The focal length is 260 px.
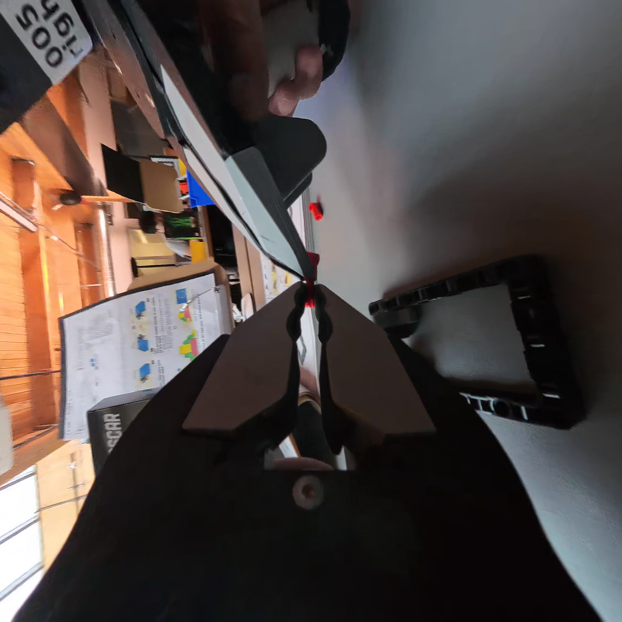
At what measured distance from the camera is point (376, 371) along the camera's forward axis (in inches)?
3.19

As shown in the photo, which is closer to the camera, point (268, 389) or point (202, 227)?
point (268, 389)

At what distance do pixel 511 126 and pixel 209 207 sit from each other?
7.493ft

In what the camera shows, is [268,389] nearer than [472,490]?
No

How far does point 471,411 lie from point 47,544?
769.5 cm

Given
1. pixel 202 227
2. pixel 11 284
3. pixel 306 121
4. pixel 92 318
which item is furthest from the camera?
pixel 11 284

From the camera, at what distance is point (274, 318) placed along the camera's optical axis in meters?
0.10

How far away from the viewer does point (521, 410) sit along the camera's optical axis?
0.09 meters

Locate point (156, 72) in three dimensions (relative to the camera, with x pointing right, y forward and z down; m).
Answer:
(-0.064, 0.108, -0.099)

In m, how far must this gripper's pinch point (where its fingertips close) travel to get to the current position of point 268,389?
0.09

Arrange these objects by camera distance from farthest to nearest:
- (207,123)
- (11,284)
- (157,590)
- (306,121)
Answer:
1. (11,284)
2. (306,121)
3. (207,123)
4. (157,590)

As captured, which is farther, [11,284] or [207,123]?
[11,284]

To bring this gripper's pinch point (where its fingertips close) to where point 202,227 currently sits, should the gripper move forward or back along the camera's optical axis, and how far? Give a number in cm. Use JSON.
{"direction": "forward", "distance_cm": 170.5}

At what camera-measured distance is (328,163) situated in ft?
0.67

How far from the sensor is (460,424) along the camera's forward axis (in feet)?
0.22

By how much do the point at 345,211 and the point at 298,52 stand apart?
0.09 metres

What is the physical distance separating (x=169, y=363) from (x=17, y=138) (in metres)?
5.90

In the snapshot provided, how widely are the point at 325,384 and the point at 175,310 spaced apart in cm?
54.6

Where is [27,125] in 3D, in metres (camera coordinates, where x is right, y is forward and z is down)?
(-4.013, 3.697, -2.632)

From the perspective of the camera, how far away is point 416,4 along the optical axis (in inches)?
4.63

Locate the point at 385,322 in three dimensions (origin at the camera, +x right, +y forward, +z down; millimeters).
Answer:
(42, 148, 7)

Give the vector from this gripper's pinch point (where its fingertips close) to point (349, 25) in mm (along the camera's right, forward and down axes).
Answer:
(24, 9, -162)

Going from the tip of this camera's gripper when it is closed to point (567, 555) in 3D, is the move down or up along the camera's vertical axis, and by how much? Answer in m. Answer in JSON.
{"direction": "down", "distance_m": 0.098}

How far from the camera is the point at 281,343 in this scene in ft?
0.30

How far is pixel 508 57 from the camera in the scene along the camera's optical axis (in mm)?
88

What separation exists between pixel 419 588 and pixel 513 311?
82 mm

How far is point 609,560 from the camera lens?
79mm
